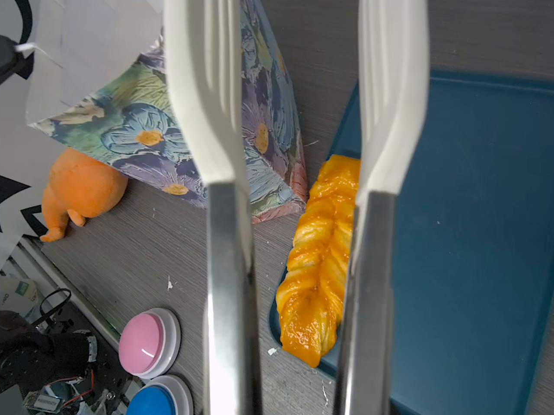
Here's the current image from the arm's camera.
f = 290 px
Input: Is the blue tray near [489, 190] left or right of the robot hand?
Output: right
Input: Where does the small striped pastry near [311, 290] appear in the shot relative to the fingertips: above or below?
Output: above
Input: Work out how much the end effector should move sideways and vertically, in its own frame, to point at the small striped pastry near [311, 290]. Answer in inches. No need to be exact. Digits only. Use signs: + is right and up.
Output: (1, -5)
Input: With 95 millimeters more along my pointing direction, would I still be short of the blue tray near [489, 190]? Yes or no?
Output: yes
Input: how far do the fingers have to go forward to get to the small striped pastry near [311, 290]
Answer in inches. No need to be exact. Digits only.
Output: 8
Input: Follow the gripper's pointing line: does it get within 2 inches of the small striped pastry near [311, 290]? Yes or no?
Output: no
